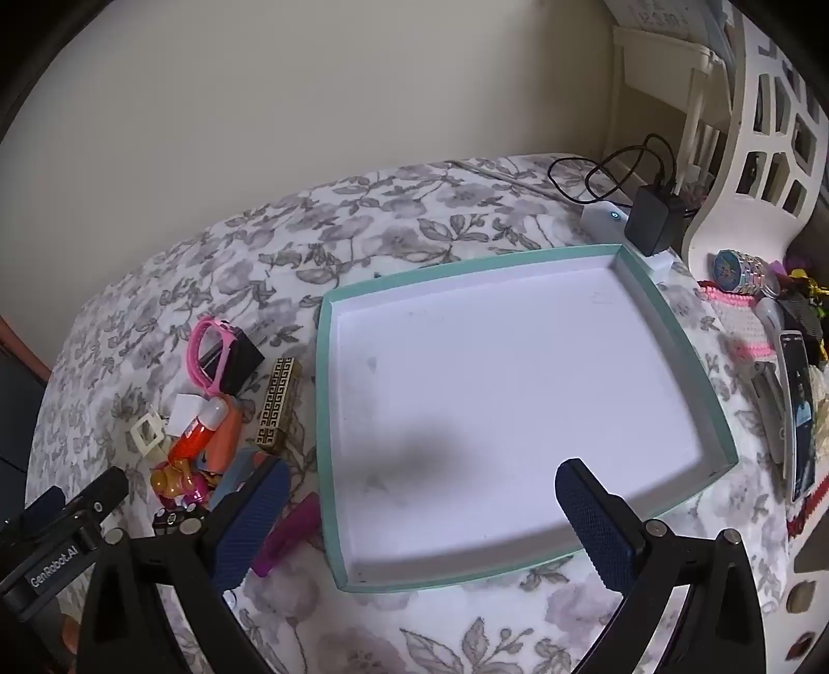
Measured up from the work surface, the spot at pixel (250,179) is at 4.8cm.
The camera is 21.6cm above the work surface.
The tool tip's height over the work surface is 8.7cm.
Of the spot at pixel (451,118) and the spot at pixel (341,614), the spot at pixel (451,118) is higher.
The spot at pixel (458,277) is 1.5cm above the work surface.
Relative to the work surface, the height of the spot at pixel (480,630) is 0.0cm.
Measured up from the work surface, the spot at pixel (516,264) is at 1.9cm.
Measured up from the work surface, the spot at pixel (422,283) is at 1.6cm.
